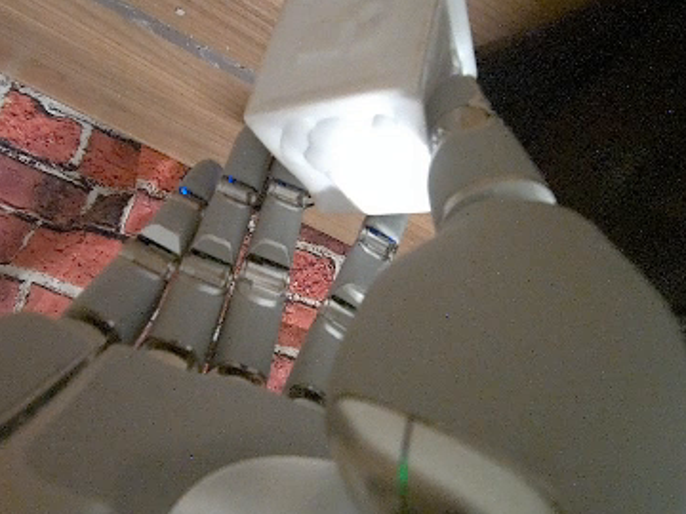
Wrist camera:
Between the spot at pixel 258,168 and the package @ 366,73, the distance is 0.049 metres.
The spot at pixel 244,177 lies at a distance from the spot at pixel 517,14 of about 0.141 metres.
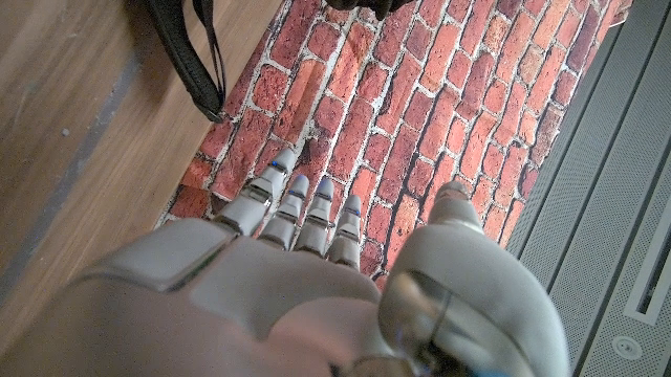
Between the spot at pixel 224,112 and the spot at pixel 420,172, the distance is 0.478 metres.
The spot at pixel 435,138 lies at a distance from the strap @ 194,63 of about 0.556 metres.
